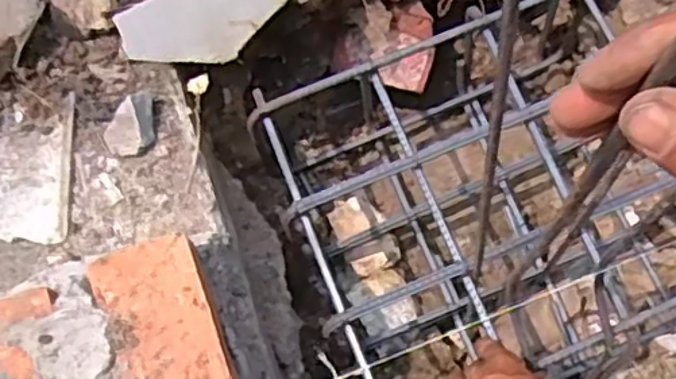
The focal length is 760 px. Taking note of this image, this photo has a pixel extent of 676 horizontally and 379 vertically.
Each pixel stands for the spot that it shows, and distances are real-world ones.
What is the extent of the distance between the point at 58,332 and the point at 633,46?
0.479 metres

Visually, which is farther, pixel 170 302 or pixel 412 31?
pixel 412 31

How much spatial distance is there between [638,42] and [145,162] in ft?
1.788

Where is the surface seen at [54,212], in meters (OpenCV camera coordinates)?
(-0.244, 0.021, 0.681)

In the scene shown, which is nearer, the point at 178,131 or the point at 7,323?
the point at 7,323

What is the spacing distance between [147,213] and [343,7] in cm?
32.0

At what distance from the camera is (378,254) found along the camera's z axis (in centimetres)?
90.9

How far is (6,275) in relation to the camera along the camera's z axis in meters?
0.664

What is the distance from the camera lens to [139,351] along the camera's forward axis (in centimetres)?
56.0

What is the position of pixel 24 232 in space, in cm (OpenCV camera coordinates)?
(-26.8, 3.8, 67.7)

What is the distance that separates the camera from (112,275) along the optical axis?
583 mm

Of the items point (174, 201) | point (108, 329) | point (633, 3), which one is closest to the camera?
point (108, 329)

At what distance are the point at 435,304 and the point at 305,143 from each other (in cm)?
25.4

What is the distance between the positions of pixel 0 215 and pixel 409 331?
452 millimetres

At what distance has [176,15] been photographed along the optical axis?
73.0 cm

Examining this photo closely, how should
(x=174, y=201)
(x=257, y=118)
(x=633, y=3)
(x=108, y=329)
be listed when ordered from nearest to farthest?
1. (x=108, y=329)
2. (x=174, y=201)
3. (x=257, y=118)
4. (x=633, y=3)

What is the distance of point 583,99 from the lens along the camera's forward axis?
243mm

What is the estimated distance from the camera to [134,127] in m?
0.685

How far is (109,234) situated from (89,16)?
206 millimetres

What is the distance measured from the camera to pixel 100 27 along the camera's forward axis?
73.0 cm

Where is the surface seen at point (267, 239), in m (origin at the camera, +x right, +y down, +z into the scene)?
(-0.071, 0.051, 0.782)

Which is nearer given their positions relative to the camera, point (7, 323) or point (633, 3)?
point (7, 323)

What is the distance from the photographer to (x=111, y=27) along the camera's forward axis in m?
0.730
